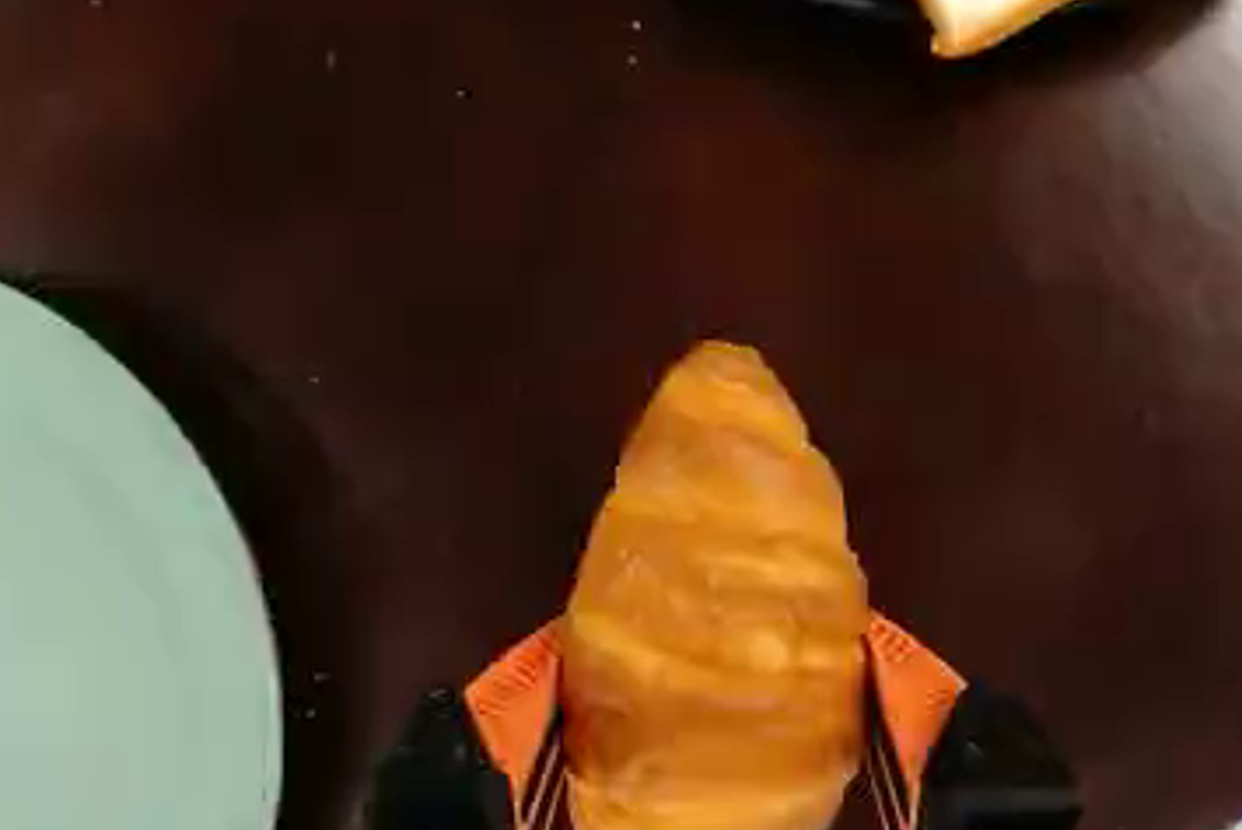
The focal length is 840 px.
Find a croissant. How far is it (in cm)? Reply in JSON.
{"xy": [718, 614], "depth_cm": 15.4}
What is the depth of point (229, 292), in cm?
23.4
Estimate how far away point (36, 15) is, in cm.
23.5
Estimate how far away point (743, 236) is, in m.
0.23
